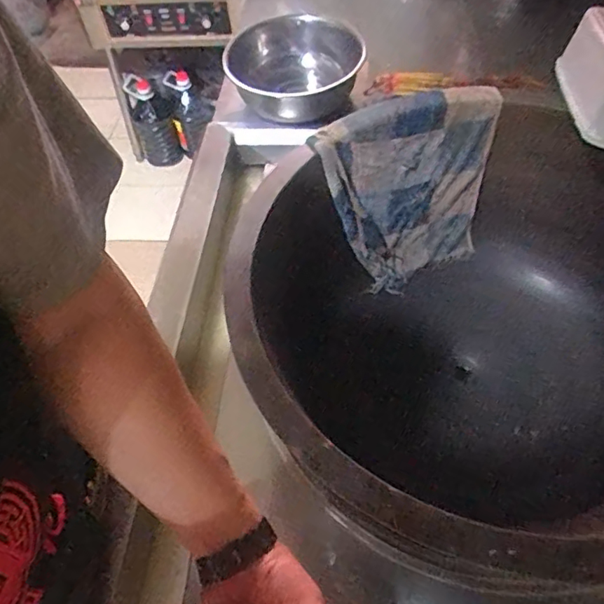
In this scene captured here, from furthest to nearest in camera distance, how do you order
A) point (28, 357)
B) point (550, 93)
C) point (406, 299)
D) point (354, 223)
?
point (406, 299), point (354, 223), point (550, 93), point (28, 357)

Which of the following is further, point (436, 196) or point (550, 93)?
point (436, 196)

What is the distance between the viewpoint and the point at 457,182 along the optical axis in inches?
33.97

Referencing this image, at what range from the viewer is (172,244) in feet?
2.73

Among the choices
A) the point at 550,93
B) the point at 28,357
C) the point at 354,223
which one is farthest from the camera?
the point at 354,223

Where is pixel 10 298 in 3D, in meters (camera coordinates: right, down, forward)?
(-0.163, -0.002, 0.291)

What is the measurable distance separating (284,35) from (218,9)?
733 mm

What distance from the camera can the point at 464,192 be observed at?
2.878 feet

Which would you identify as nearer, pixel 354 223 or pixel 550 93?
pixel 550 93

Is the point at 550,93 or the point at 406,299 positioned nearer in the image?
the point at 550,93

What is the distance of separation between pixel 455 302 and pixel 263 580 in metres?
0.64

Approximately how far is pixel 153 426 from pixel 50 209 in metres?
0.17

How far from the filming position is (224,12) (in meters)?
1.62

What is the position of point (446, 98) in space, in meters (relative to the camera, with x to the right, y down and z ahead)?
(0.218, -0.307, 0.784)

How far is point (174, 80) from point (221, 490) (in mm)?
1842

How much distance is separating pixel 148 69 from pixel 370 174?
1474 mm

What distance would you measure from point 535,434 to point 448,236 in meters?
0.35

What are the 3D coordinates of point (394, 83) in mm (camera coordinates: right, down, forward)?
(173, -407, 971)

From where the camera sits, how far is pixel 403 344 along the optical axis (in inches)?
35.53

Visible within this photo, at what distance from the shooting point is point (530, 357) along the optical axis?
2.815 ft

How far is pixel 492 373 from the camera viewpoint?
86.6 centimetres

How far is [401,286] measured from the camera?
0.93 meters

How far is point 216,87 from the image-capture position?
1859 millimetres
